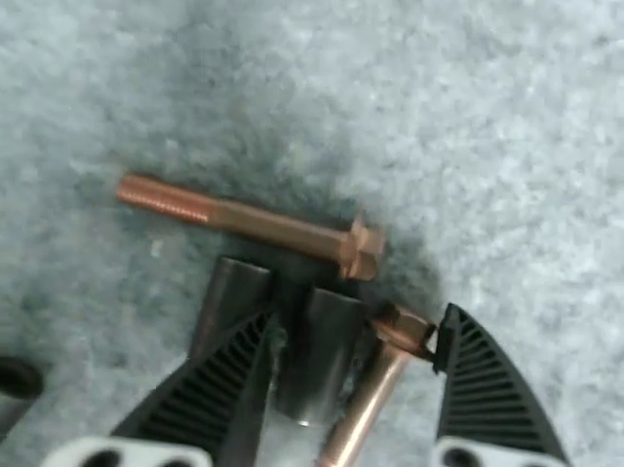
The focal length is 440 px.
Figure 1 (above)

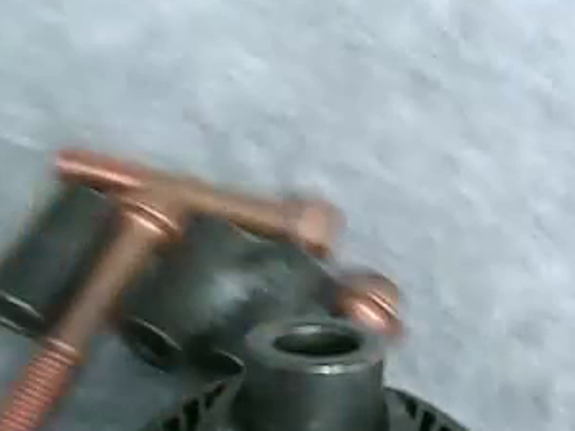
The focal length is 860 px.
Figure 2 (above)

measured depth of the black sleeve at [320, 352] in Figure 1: 4.5 inches
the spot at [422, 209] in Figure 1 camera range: 5.1 inches
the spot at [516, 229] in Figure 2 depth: 9.5 inches
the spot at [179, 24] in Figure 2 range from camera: 10.7 inches
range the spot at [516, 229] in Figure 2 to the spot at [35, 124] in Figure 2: 5.3 inches
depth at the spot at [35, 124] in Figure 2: 9.5 inches
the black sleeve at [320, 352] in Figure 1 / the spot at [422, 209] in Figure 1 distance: 2.0 inches
